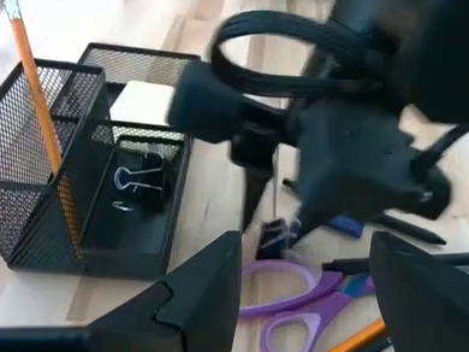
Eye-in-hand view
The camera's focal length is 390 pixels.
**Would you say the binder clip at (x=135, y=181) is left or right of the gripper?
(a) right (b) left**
(b) left

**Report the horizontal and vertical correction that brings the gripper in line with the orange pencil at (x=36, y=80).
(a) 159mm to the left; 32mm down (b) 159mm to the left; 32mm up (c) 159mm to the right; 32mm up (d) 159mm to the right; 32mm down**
(b) 159mm to the left; 32mm up

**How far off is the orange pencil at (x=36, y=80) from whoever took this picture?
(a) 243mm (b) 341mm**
(a) 243mm

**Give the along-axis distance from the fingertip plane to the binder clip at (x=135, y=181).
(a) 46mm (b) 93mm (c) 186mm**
(c) 186mm

